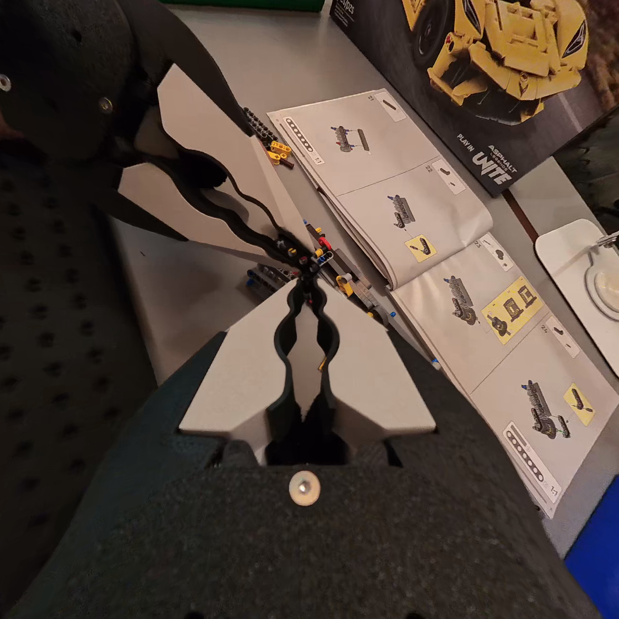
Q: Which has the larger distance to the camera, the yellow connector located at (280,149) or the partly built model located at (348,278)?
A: yellow connector
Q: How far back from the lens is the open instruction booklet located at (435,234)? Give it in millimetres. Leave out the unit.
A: 311
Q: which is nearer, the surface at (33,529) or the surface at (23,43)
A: surface at (23,43)
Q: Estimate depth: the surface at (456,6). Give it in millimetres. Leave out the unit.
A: 299
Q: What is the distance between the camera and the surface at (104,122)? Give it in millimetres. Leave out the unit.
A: 118
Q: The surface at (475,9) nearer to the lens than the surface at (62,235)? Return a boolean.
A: False
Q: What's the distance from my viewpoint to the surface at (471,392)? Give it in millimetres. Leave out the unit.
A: 270
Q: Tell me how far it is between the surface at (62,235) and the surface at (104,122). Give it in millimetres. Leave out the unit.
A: 129
